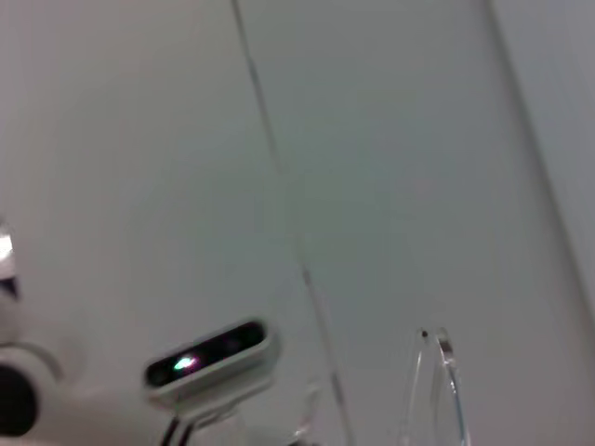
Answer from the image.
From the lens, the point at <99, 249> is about 0.721 m away.
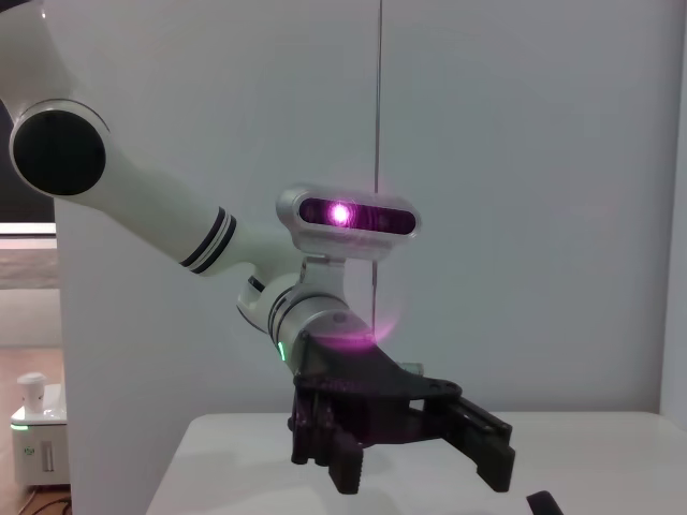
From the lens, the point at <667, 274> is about 0.807 m away.
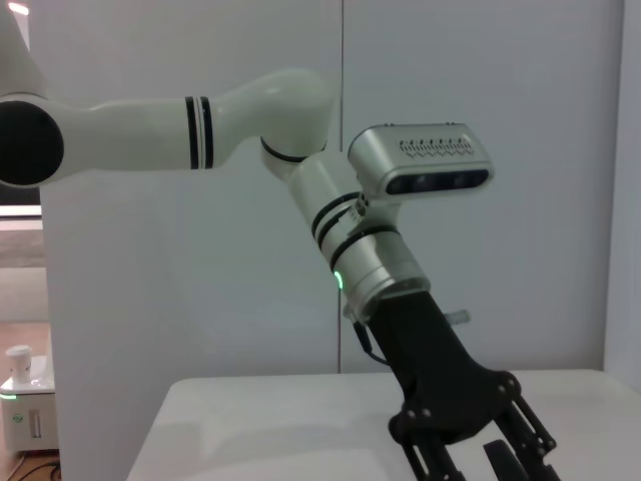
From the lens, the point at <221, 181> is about 0.755 m away.
